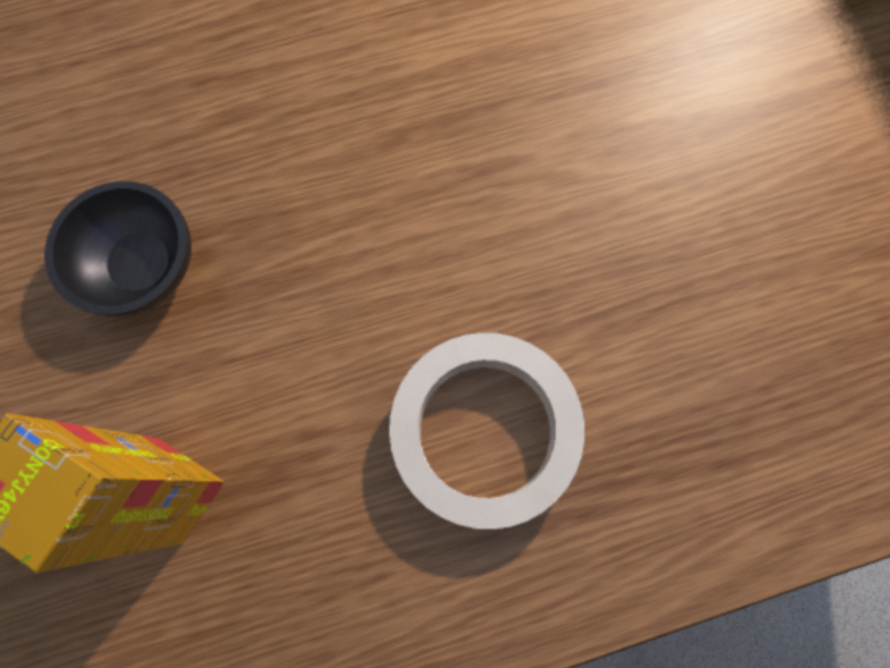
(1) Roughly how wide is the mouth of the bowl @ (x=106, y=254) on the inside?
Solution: 7 cm
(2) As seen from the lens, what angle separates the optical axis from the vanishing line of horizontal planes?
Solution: 77 deg
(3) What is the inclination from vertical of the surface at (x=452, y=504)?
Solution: 90 deg
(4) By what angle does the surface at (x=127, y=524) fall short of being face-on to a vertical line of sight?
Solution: 90 deg
